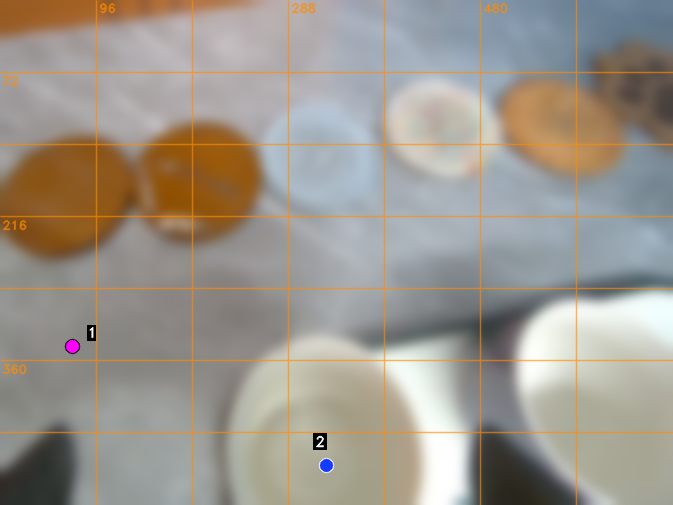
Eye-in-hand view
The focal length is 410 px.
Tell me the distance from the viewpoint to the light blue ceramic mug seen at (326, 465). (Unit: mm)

261 millimetres

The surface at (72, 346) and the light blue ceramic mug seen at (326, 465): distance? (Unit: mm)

192 millimetres

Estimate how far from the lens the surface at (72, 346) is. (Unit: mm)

275 millimetres

